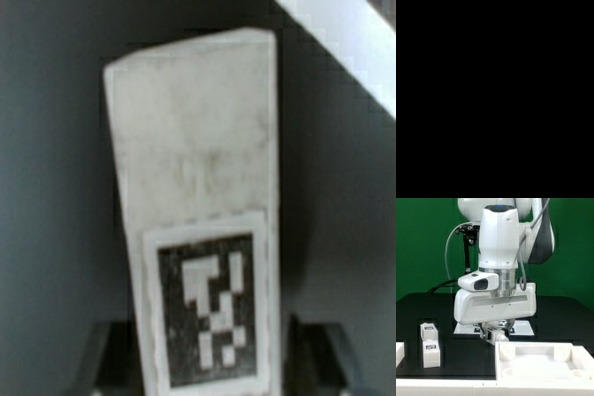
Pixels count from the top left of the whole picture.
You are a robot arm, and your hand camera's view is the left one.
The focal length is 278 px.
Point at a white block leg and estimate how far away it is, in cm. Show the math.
Location: (195, 159)
Edges: (122, 214), (278, 212)
Size in pixels = sqrt((278 - 122)^2 + (214 - 212)^2) = 156 px
Physical size: about 3.4 cm
Distance from the camera = focal length * physical size / size in pixels = 278 * 3.4 / 156 = 6.1 cm
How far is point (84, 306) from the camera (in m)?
0.096
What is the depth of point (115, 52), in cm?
8.1
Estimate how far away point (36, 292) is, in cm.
9.5
